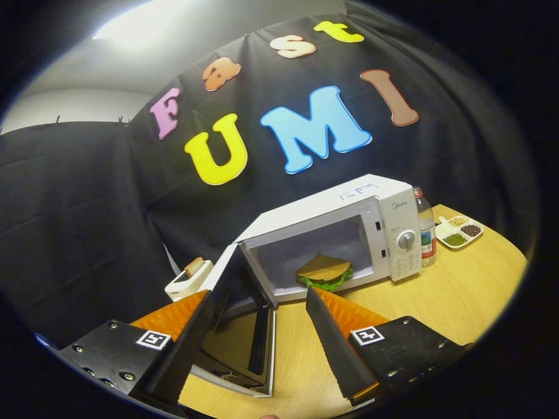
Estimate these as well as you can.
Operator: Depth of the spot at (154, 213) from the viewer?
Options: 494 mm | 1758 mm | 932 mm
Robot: 932 mm
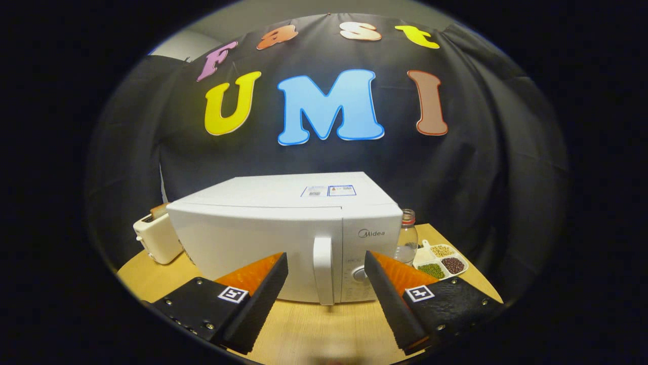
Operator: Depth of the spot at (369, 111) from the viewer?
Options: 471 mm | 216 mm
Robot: 471 mm
